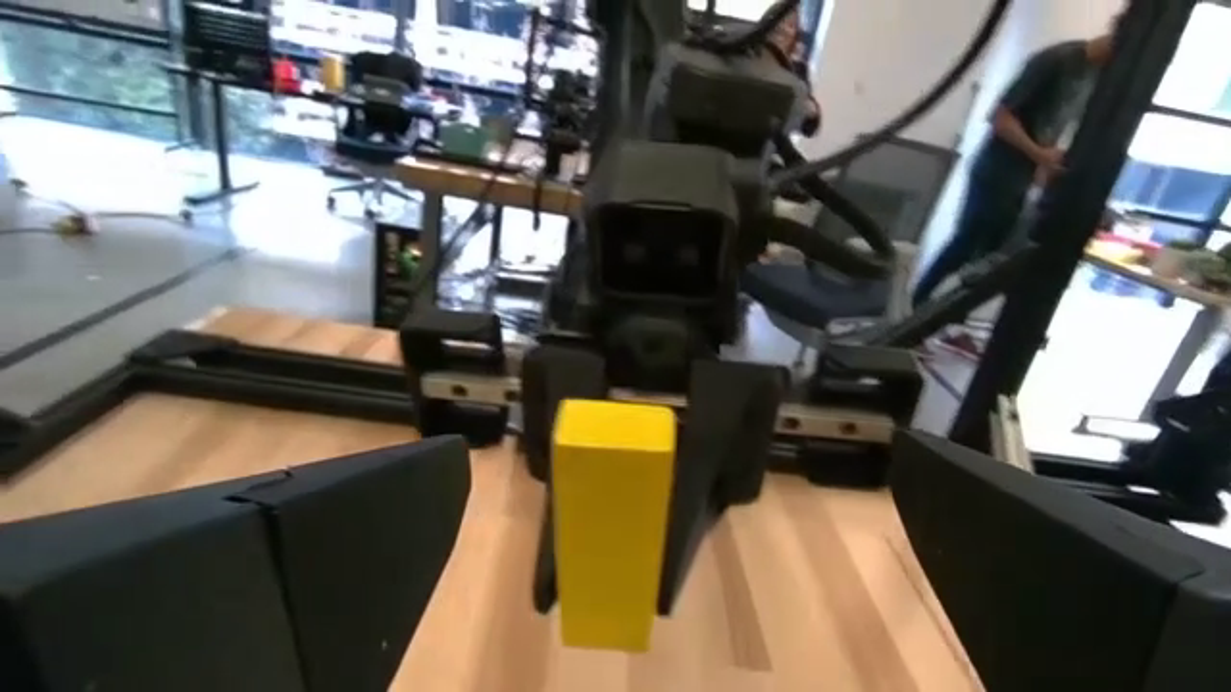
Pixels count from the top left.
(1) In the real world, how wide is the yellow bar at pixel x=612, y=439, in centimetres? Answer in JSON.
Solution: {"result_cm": 2.4}
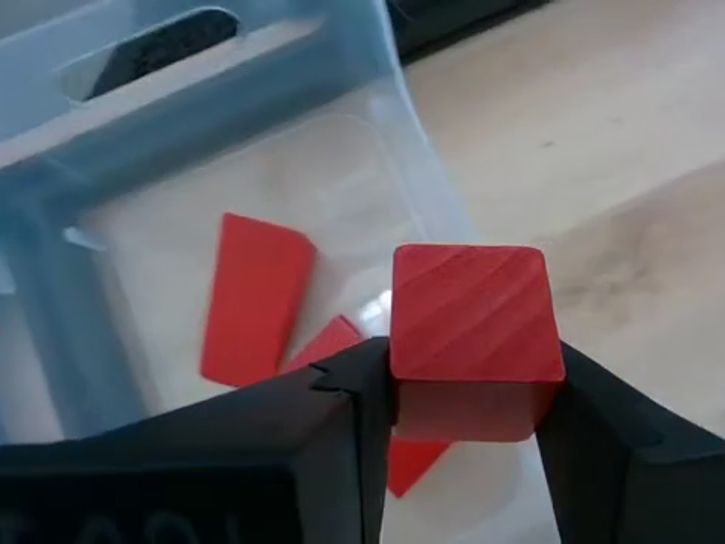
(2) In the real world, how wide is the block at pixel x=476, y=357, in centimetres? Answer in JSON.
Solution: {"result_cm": 3.0}
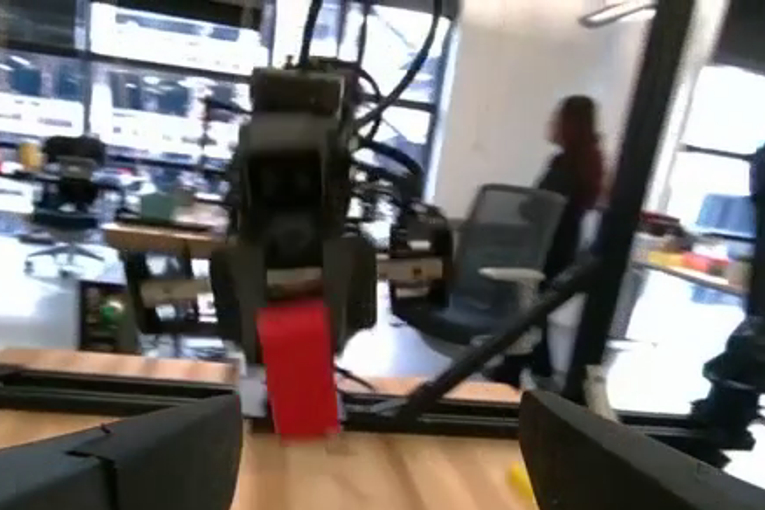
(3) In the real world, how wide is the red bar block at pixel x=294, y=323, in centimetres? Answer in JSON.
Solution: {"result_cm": 3.0}
